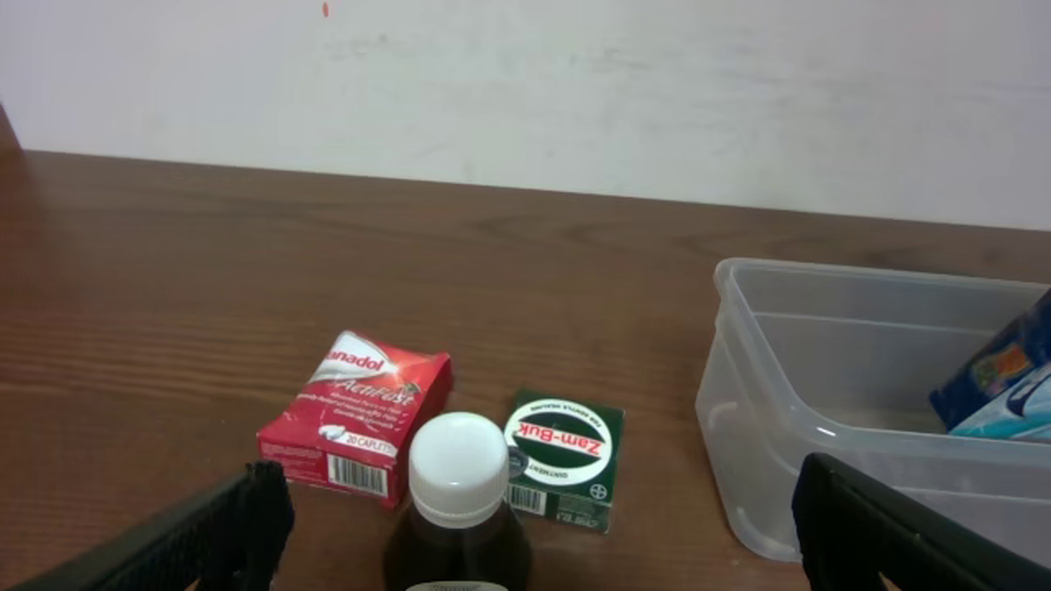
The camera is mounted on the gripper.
Checking: how far is the green Zam-Buk box at column 560, row 432 from my camera right now? Answer in a sentence.
Seen from the camera, the green Zam-Buk box at column 560, row 432 lies at a depth of 11.0 in.
need width of the white cap
Answer in a sentence.
For the white cap, the width is 1.1 in.
